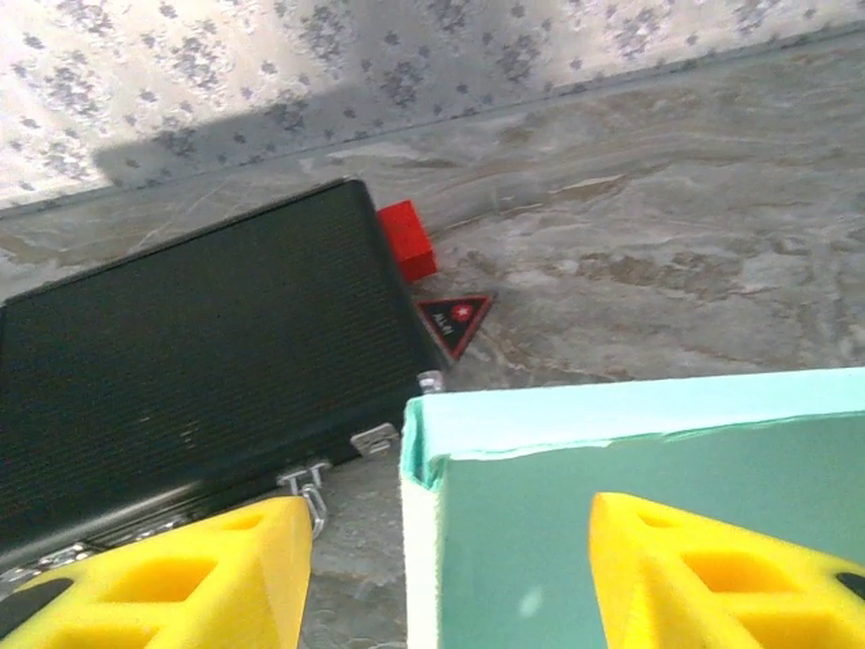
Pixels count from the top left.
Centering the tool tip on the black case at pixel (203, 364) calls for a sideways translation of 157 millimetres to the left.
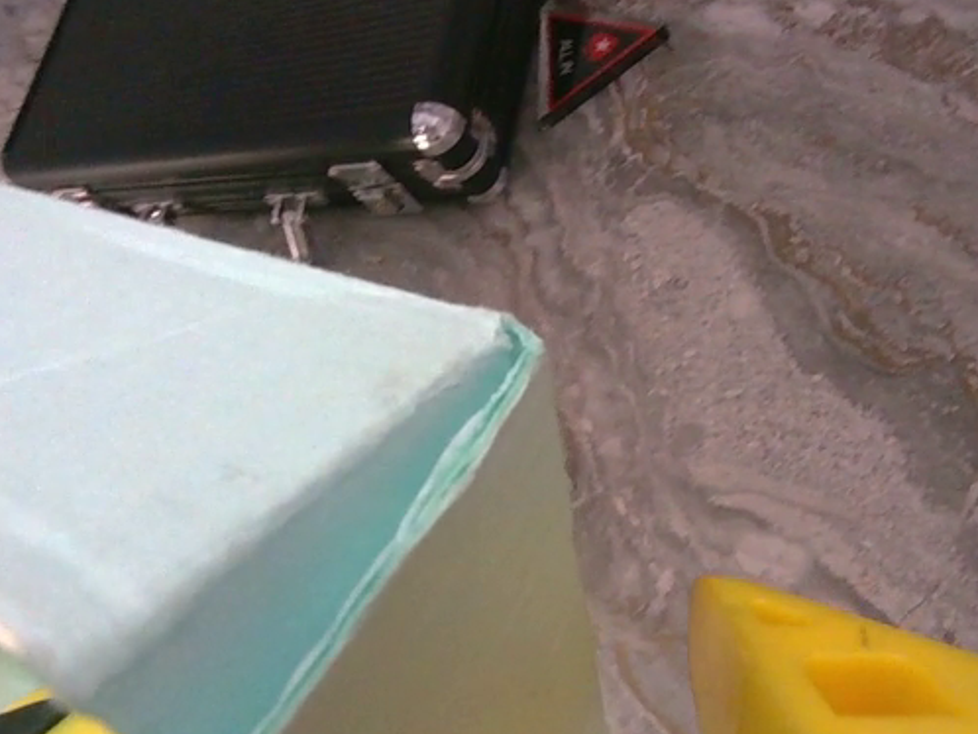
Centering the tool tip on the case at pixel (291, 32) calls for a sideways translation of 112 millimetres to the left.
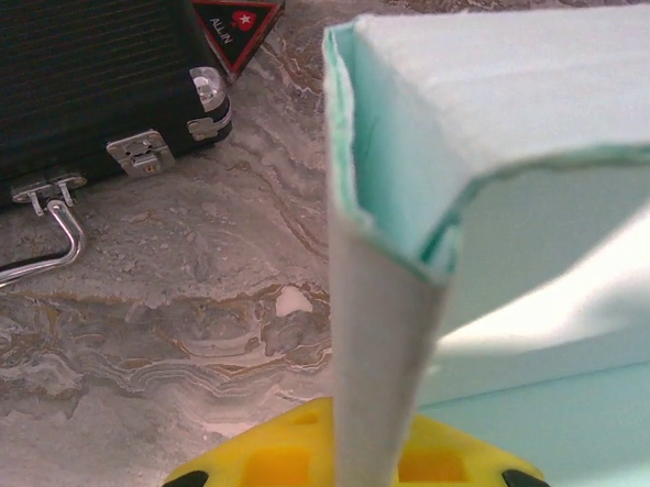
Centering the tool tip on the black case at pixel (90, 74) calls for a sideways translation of 124 millimetres to the left.
